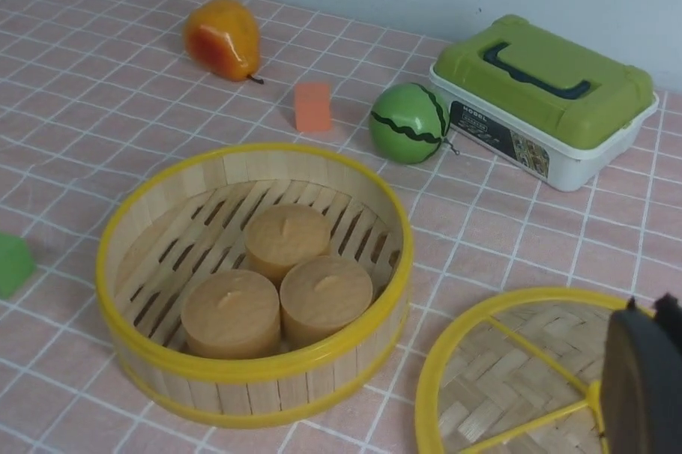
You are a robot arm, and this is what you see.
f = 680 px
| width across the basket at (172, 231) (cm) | 21.1 |
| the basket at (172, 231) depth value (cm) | 54.2 |
